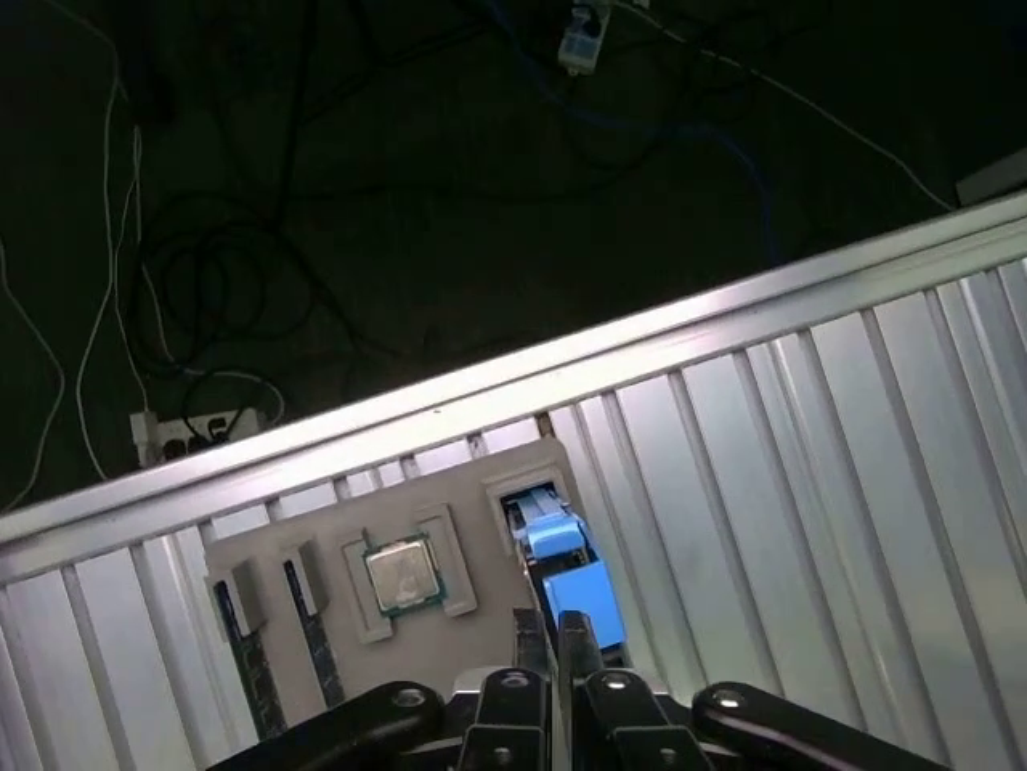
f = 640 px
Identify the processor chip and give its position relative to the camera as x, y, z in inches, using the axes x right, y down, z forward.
[-2.3, 3.7, 13.3]
